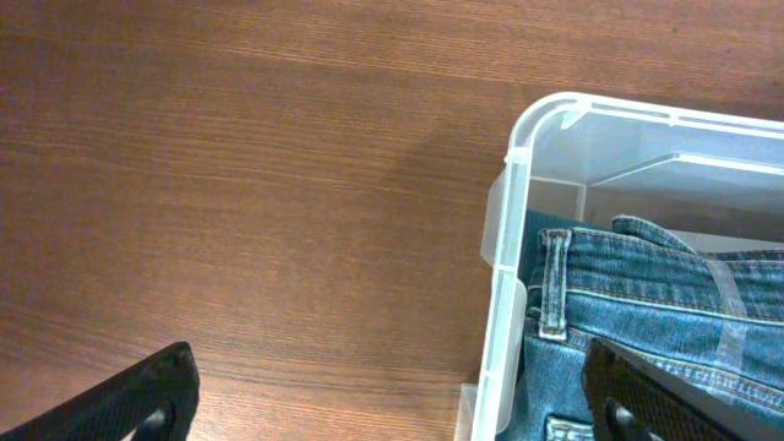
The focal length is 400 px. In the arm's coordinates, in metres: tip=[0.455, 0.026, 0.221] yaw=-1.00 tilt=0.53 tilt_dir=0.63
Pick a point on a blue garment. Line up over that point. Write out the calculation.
Blue garment: at (625, 287)
Spot straight below the gripper: (400, 284)
Gap right in the image ≈ 0.125 m
Gap up in the image ≈ 0.008 m
Image right, in the arm's axes = (cos(yaw), sin(yaw)) = (cos(-1.00), sin(-1.00)) = (0.540, -0.841)
Image up, in the arm's axes = (-sin(yaw), cos(yaw)) = (0.841, 0.540)
Move = gap right × image right + gap up × image up = 0.125 × (0.540, -0.841) + 0.008 × (0.841, 0.540) = (0.074, -0.101) m
New position = tip + move = (0.455, 0.026) + (0.074, -0.101) = (0.529, -0.075) m
Length of the move = √(0.074² + (-0.101)²) = 0.125 m
Lined up to begin with (within 0.02 m)? 0.125 ≥ 0.02, so no
